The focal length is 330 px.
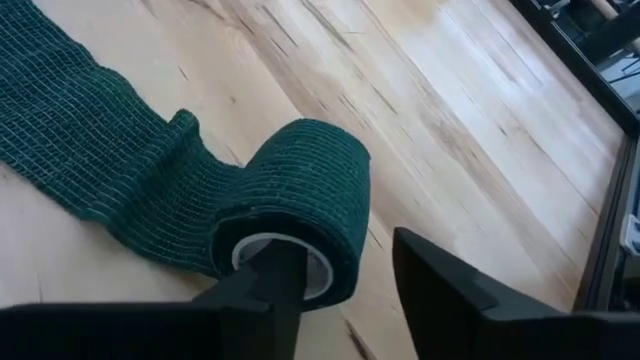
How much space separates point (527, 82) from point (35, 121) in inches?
16.72

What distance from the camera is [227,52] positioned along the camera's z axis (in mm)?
170

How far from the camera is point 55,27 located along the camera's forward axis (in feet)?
0.42

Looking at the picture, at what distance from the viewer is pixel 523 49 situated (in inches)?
16.02

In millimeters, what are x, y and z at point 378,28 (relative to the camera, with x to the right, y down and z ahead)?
(46, -123, 257)

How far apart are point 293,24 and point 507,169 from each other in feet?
0.63

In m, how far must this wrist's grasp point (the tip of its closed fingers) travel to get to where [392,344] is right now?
0.06

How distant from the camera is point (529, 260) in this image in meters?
0.21

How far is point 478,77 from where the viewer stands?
30.3cm

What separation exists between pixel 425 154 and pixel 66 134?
0.18 meters

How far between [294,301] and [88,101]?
0.346 ft

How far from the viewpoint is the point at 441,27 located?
317mm

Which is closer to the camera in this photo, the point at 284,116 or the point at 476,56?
the point at 284,116

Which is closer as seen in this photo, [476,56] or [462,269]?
[462,269]

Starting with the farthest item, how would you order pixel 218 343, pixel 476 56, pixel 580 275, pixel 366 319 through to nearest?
pixel 476 56, pixel 580 275, pixel 366 319, pixel 218 343

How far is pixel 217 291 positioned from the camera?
6.1 cm

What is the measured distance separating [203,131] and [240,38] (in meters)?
0.07

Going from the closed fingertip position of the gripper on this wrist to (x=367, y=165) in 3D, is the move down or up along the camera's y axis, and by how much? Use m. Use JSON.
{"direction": "up", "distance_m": 0.025}

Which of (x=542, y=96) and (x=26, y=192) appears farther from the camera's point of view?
(x=542, y=96)

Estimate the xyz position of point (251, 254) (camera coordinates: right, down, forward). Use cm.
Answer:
(-2.0, 2.1, 9.4)

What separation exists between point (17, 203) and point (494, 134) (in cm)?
29.4

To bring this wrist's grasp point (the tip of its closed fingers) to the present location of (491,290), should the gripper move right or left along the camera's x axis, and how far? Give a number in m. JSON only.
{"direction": "right", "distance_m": 0.024}

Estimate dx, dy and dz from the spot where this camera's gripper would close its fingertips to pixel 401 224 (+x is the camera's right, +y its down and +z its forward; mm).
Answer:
(32, 4, 62)

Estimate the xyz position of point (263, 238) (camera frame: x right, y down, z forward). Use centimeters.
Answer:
(-1.6, 1.5, 8.8)

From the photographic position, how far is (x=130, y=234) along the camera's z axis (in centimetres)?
10.6

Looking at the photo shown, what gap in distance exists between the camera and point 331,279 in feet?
0.31

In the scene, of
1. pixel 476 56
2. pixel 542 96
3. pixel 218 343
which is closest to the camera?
pixel 218 343
